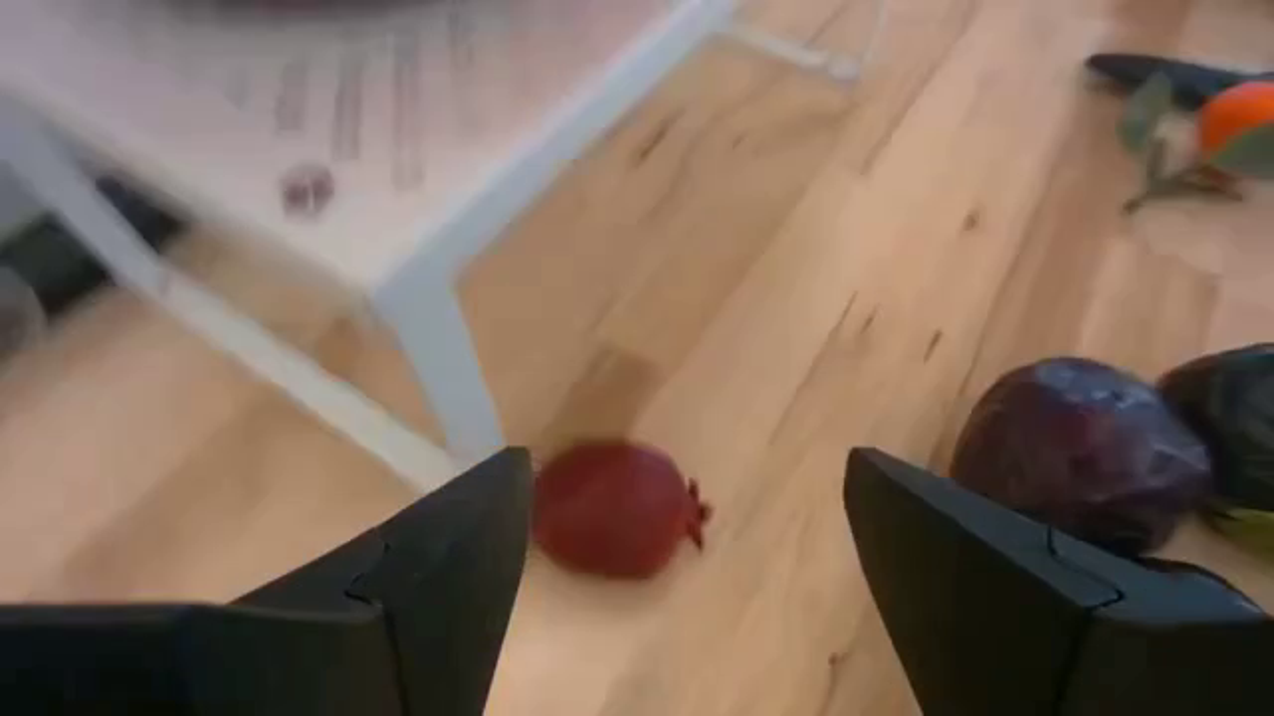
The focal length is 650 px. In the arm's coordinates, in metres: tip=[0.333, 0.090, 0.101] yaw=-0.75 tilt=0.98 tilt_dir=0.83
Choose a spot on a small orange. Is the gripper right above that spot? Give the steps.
Small orange: at (1237, 110)
Spot straight below the gripper: (677, 629)
Gap right in the image ≈ 0.255 m
Gap up in the image ≈ 0.213 m
Image right, in the arm's axes = (cos(yaw), sin(yaw)) = (cos(-0.75), sin(-0.75)) = (0.732, -0.682)
Image up, in the arm's axes = (-sin(yaw), cos(yaw)) = (0.682, 0.732)
Move = gap right * image right + gap up * image up = 0.255 * (0.732, -0.682) + 0.213 * (0.682, 0.732) = (0.332, -0.018) m
New position = tip + move = (0.333, 0.090) + (0.332, -0.018) = (0.665, 0.072) m
Length of the move = sqrt(0.332^2 + (-0.018)^2) = 0.332 m
Lined up (within 0.02 m)? 0.332 >= 0.02, so no
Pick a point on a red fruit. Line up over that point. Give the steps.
Red fruit: at (618, 514)
Spot straight below the gripper: (677, 629)
Gap right in the image ≈ -0.016 m
Gap up in the image ≈ 0.019 m
Image right, in the arm's axes = (cos(yaw), sin(yaw)) = (cos(-0.75), sin(-0.75)) = (0.732, -0.682)
Image up, in the arm's axes = (-sin(yaw), cos(yaw)) = (0.682, 0.732)
Move = gap right * image right + gap up * image up = -0.016 * (0.732, -0.682) + 0.019 * (0.682, 0.732) = (0.001, 0.025) m
New position = tip + move = (0.333, 0.090) + (0.001, 0.025) = (0.334, 0.115) m
Length of the move = sqrt(0.001^2 + 0.025^2) = 0.025 m
Lined up already (within 0.02 m)? 0.025 >= 0.02, so no
